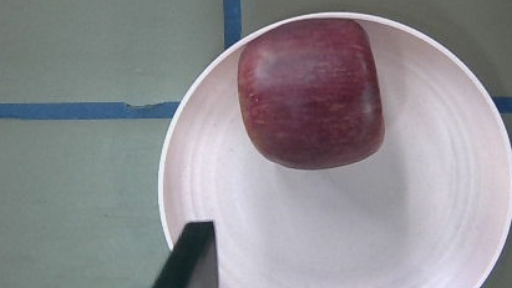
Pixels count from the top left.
left or right from the gripper to the apple	left
the plate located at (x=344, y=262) sideways correction (millimeters; use signs: + is right)	-6
axial distance tip to the plate (millimeters)	173
the apple offset from the fingertips along pointing direction (millimeters)	107
